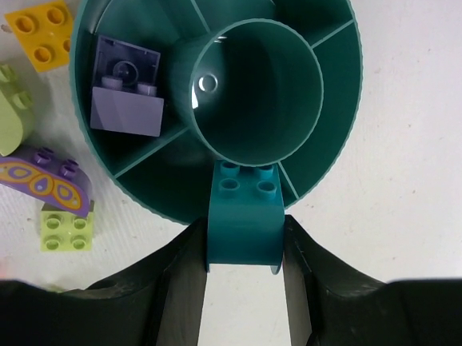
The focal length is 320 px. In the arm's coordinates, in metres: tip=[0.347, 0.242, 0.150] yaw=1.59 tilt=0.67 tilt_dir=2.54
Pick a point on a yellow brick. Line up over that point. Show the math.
Yellow brick: pixel (41, 28)
Spot straight below the gripper: (246, 223)
Error right in the picture ≈ -0.078 m
Error up in the picture ≈ 0.094 m
Picture right, in the arm's axes = (cos(yaw), sin(yaw)) = (cos(1.59), sin(1.59)) = (-0.019, 1.000)
Picture up, in the arm's axes = (-sin(yaw), cos(yaw)) = (-1.000, -0.019)
Move = error right × picture right + error up × picture up = -0.078 × (-0.019, 1.000) + 0.094 × (-1.000, -0.019) = (-0.093, -0.080) m
New position = tip + move = (0.347, 0.242) + (-0.093, -0.080) = (0.254, 0.162) m
Length of the move = √((-0.093)² + (-0.080)²) = 0.123 m
Lined up before moving (within 0.02 m)? 0.123 ≥ 0.02, so no
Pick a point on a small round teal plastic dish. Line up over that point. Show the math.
Small round teal plastic dish: pixel (260, 78)
Spot straight below the gripper: (246, 223)
Error right in the picture ≈ 0.036 m
Error up in the picture ≈ 0.063 m
Picture right, in the arm's axes = (cos(yaw), sin(yaw)) = (cos(1.59), sin(1.59)) = (-0.019, 1.000)
Picture up, in the arm's axes = (-sin(yaw), cos(yaw)) = (-1.000, -0.019)
Move = error right × picture right + error up × picture up = 0.036 × (-0.019, 1.000) + 0.063 × (-1.000, -0.019) = (-0.064, 0.035) m
New position = tip + move = (0.347, 0.242) + (-0.064, 0.035) = (0.283, 0.277) m
Length of the move = √((-0.064)² + 0.035²) = 0.073 m
Lined up before moving (within 0.02 m)? 0.073 ≥ 0.02, so no
